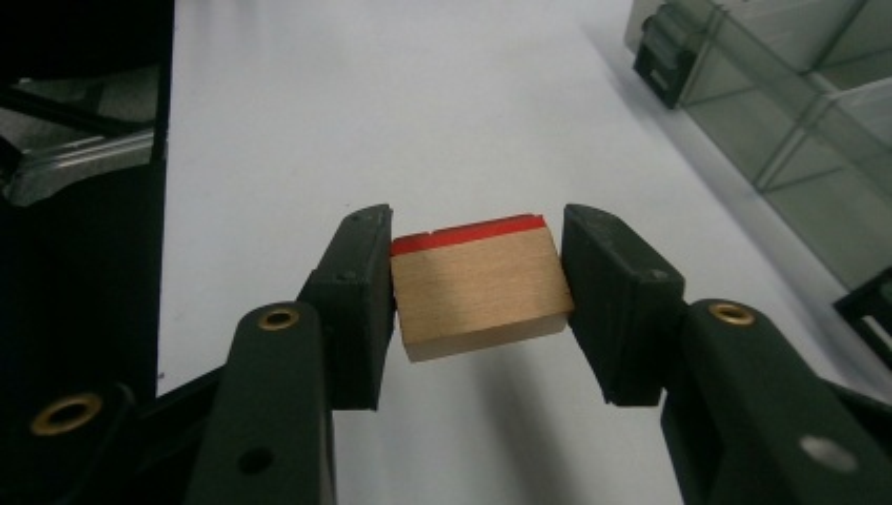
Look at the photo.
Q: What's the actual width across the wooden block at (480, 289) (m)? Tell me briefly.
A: Just about 0.032 m.
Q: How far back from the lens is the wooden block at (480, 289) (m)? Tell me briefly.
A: About 0.088 m from the camera.
